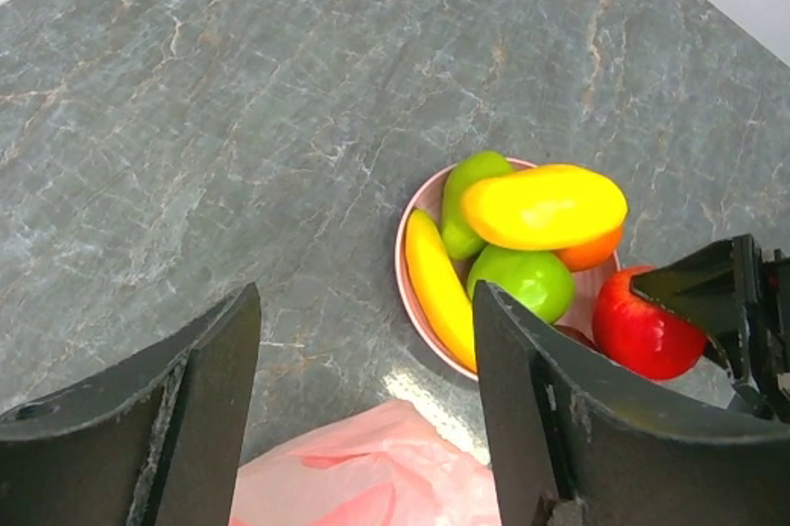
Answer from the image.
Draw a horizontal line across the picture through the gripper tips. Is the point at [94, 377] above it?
No.
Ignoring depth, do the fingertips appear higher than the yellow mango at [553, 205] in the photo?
No.
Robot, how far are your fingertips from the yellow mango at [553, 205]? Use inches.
Approximately 11.5 in.
